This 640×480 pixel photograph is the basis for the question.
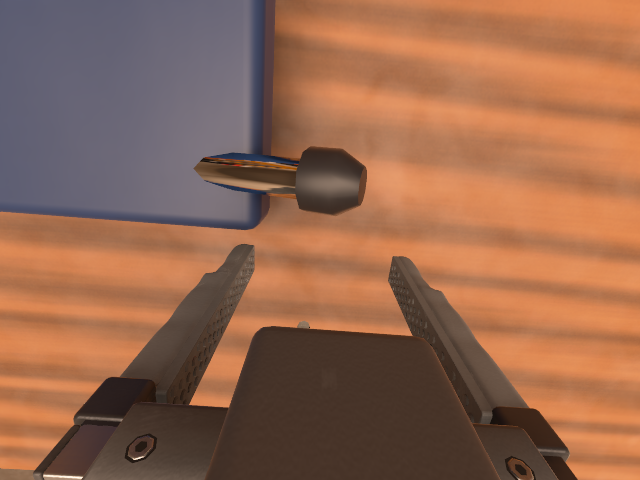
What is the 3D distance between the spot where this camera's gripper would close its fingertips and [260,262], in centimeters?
6.4

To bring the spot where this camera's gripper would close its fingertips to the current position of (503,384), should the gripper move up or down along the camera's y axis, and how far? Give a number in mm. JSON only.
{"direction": "down", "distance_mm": 28}

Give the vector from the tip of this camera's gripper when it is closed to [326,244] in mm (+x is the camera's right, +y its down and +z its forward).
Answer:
(3, -10, 40)

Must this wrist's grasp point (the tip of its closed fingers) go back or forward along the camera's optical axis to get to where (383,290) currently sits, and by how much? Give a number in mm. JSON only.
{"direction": "forward", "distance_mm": 51}

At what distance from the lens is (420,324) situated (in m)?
0.116

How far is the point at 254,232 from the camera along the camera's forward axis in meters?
0.205

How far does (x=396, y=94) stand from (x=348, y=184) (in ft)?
0.353

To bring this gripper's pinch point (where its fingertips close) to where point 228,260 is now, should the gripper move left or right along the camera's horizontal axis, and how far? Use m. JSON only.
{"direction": "left", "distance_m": 0.048}

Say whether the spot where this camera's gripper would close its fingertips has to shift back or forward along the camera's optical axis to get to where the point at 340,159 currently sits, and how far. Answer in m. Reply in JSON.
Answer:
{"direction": "back", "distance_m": 0.061}

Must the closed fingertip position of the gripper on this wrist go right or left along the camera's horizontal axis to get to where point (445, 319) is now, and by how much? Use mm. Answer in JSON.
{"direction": "right", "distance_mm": 47}

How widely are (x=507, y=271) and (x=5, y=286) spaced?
0.385m

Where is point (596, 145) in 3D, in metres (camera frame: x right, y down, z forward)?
(0.186, -0.063, 0.189)

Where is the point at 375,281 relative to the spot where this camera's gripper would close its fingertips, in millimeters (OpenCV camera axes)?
(41, 18, 49)

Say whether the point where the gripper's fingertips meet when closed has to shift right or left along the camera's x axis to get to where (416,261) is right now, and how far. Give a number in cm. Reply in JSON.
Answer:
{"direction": "right", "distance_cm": 7.1}

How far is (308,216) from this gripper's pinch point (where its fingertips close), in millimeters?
46

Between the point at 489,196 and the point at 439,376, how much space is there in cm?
19.4

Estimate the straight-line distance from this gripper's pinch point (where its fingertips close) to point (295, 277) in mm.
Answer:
54

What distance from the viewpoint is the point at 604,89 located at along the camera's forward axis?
17.9cm

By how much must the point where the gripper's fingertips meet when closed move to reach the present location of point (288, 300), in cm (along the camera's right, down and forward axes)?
(-2.6, 3.4, 5.3)

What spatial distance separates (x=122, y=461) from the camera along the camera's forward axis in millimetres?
47
